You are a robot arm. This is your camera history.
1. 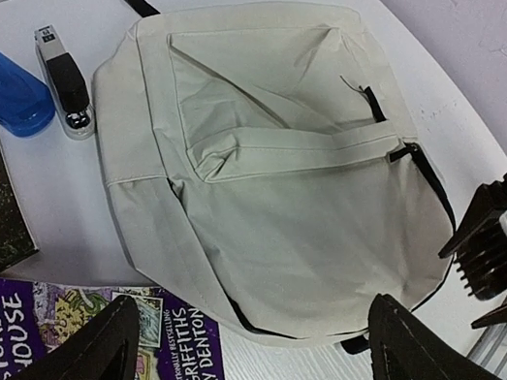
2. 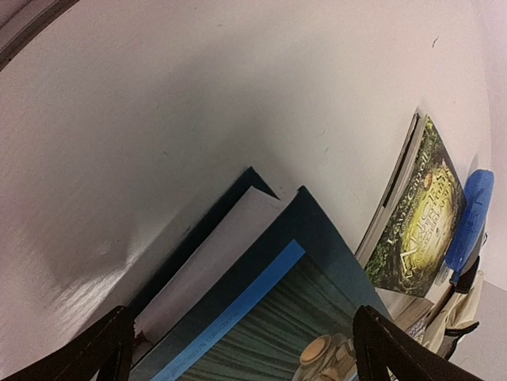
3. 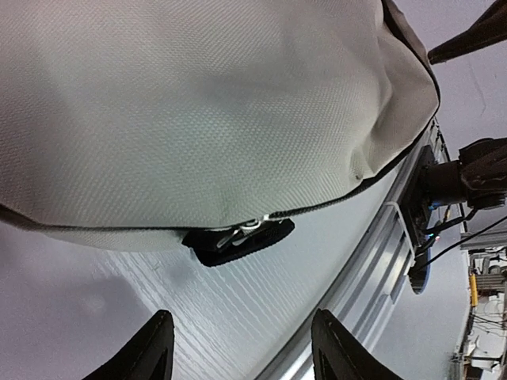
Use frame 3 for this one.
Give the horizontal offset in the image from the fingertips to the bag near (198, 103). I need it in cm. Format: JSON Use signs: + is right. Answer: {"right_cm": -1.3}
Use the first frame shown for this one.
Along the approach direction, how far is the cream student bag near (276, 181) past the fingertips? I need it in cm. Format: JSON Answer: {"result_cm": 20.5}
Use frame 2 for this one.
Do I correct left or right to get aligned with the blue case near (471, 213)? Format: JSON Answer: {"result": "right"}
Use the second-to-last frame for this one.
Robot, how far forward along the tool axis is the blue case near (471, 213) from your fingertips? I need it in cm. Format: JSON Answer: {"result_cm": 18.6}
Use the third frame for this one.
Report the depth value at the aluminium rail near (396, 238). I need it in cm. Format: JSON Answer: {"result_cm": 27.8}
